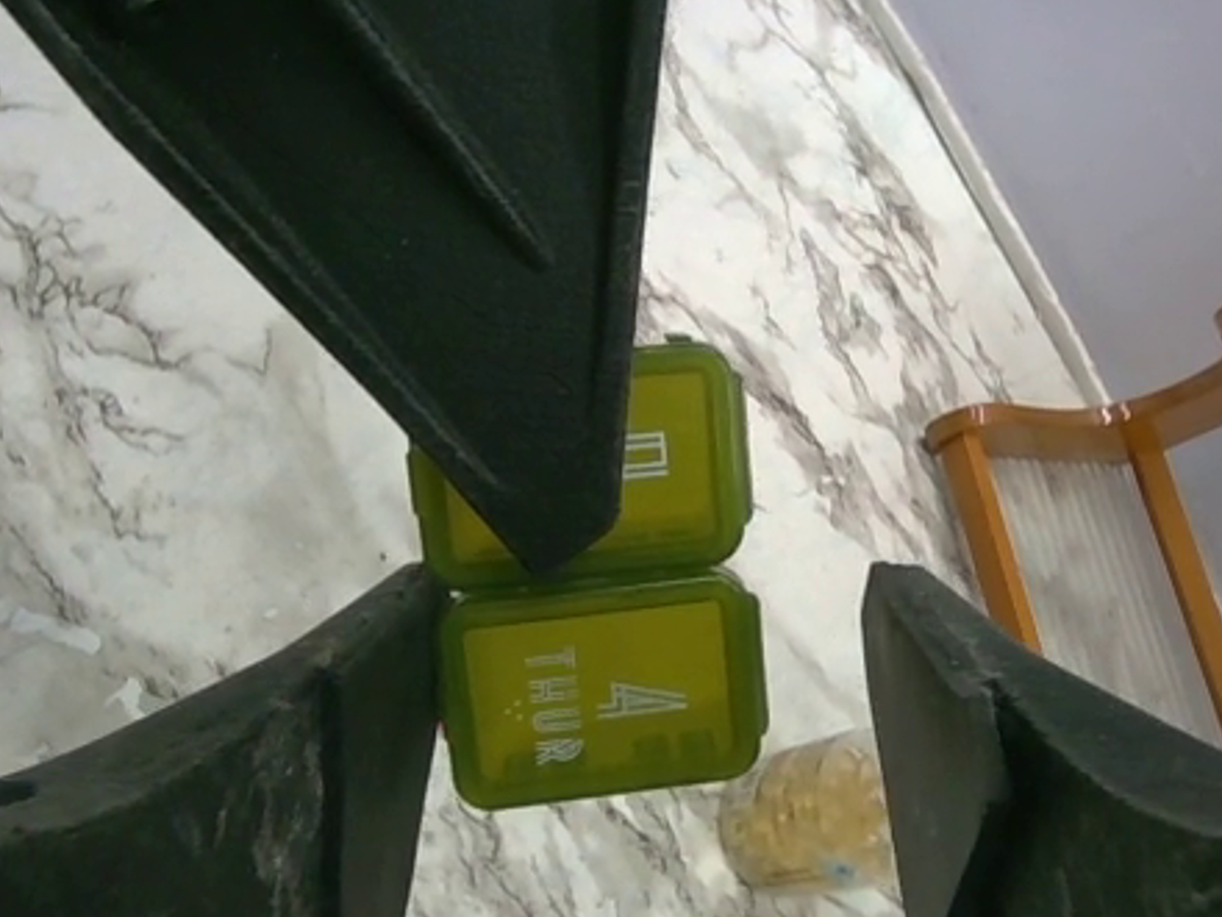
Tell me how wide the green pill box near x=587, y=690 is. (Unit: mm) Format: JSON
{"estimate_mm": 27}
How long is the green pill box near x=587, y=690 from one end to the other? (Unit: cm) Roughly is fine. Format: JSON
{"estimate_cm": 4}
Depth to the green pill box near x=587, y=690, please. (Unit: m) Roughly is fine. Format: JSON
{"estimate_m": 0.14}
